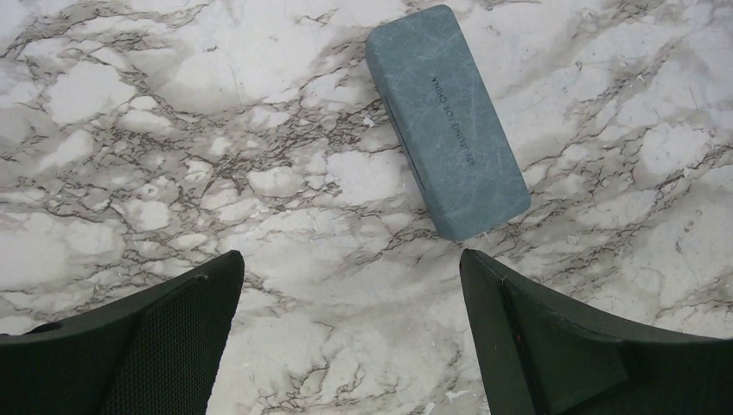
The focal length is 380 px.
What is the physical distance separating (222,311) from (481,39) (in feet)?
0.93

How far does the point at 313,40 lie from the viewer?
28.5 centimetres

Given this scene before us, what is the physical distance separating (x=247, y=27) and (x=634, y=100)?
32.4 centimetres

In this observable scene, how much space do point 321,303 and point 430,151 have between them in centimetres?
13.8

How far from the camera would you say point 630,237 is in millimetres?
315

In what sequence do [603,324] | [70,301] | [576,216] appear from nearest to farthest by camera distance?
[603,324] → [70,301] → [576,216]

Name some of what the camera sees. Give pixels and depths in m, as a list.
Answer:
- case (445,121): 0.261 m

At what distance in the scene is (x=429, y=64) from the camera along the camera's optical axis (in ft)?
0.85

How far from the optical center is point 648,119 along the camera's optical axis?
0.32m

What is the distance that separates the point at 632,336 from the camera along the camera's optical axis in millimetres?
64

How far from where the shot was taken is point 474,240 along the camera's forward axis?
0.30 meters

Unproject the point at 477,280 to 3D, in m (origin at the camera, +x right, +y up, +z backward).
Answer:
(0.038, -0.024, -0.132)

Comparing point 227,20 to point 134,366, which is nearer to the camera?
point 134,366

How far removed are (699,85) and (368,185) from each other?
306mm

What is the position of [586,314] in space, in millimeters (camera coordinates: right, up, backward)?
(49, -23, -84)

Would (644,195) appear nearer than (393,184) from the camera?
No

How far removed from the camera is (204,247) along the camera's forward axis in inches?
10.74

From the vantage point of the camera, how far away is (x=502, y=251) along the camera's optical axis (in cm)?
30.1
